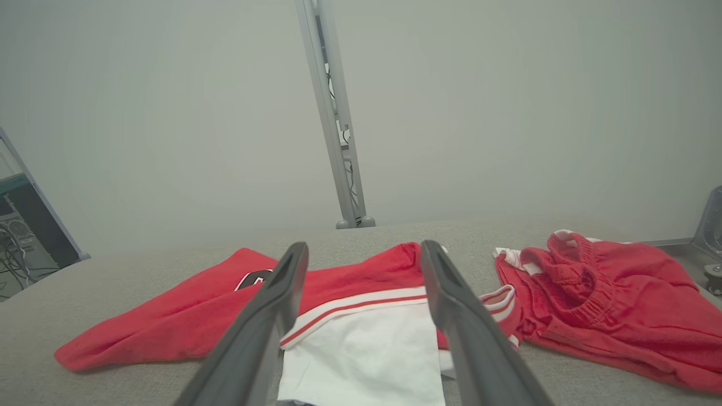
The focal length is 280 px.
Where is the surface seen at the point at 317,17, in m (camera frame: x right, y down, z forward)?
(-0.091, -0.404, 0.598)

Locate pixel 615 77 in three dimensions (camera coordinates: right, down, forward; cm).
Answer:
(55.2, -26.9, 57.1)

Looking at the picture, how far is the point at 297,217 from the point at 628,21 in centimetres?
87.1

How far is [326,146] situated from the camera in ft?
2.312

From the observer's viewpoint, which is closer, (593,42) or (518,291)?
(518,291)

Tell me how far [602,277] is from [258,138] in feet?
2.294

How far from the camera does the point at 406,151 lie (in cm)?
69.8

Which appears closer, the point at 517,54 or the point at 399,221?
the point at 517,54

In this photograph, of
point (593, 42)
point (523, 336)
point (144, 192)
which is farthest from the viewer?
point (144, 192)

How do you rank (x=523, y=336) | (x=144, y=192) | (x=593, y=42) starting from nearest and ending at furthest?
(x=523, y=336), (x=593, y=42), (x=144, y=192)

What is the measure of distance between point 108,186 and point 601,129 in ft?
4.219

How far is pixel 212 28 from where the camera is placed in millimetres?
598

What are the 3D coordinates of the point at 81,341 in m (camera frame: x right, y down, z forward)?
(-0.296, 0.149, 0.280)

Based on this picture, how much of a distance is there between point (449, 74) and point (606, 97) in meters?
0.348

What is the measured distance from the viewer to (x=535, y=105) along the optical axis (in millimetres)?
616

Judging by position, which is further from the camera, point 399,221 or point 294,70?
point 399,221

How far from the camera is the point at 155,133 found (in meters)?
0.703

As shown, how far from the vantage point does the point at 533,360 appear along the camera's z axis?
213mm

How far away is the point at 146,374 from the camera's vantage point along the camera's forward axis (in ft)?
0.867

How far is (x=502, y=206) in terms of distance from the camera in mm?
728

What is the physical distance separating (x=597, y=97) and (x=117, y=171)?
121.5cm

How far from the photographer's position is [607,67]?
0.566 m

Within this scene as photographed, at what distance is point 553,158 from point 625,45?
262 millimetres
